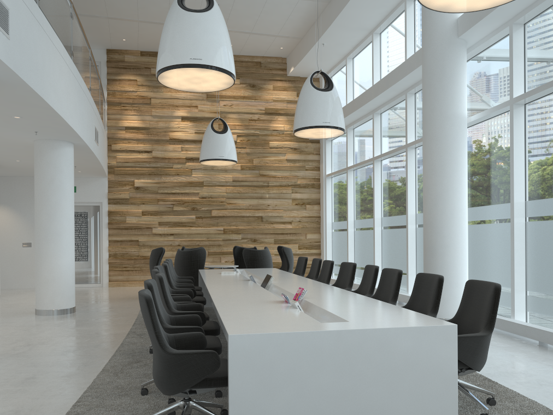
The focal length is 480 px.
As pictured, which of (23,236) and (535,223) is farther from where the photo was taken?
(23,236)

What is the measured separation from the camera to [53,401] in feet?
12.6

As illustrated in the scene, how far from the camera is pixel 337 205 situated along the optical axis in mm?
13905

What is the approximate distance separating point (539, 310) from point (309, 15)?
869 cm

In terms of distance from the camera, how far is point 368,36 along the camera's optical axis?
38.8 feet

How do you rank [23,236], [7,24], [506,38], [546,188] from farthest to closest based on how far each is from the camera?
[23,236] > [506,38] > [546,188] > [7,24]

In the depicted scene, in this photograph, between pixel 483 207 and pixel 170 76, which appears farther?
pixel 483 207

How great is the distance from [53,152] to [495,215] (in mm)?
7409

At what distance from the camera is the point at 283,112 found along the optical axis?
574 inches

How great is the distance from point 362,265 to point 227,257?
13.2ft

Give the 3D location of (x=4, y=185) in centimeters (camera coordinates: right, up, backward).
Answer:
(-744, 59, -1333)

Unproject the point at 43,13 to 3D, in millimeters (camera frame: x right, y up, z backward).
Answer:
(-3036, 2519, -6502)

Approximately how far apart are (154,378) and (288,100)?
12.4 meters

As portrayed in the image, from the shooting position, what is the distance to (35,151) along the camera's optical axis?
8.69 meters

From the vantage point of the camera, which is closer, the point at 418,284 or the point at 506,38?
the point at 418,284

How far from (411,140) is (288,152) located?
5283 millimetres

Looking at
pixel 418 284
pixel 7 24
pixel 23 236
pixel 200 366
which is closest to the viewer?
pixel 200 366

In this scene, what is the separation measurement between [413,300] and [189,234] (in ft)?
33.1

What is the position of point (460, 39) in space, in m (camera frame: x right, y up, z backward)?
(2.76, 2.51, -7.45)

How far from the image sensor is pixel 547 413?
11.4 ft

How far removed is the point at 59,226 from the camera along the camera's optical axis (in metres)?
8.57

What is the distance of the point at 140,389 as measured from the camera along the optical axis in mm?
4117

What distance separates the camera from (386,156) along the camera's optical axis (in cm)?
1078
